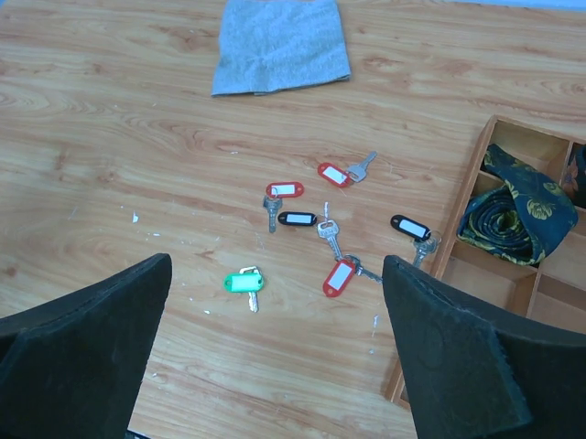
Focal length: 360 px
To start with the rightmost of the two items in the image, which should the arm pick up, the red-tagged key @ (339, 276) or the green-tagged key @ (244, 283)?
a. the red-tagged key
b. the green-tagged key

a

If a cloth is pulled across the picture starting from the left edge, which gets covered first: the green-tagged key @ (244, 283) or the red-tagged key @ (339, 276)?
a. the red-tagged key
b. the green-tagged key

b

